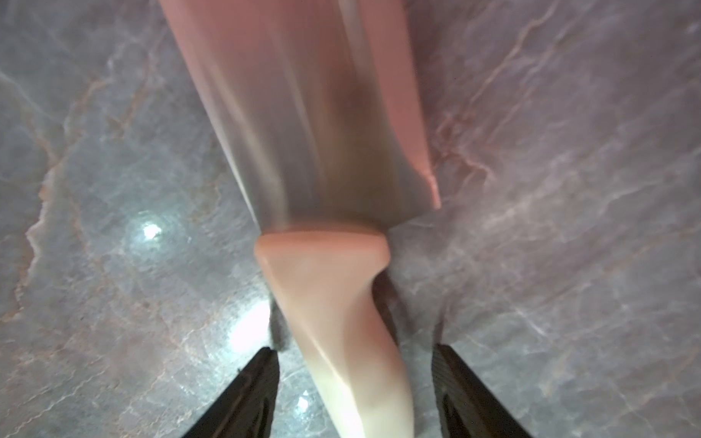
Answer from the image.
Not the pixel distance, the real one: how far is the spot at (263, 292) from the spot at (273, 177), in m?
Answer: Looks like 0.043 meters.
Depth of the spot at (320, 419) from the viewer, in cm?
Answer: Roughly 12.3 centimeters from the viewpoint.
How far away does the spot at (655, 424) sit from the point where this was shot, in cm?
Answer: Estimated at 12.5 centimeters.
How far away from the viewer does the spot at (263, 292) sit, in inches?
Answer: Its depth is about 3.7 inches.
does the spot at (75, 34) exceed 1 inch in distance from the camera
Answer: Yes
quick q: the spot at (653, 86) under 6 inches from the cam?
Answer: Yes
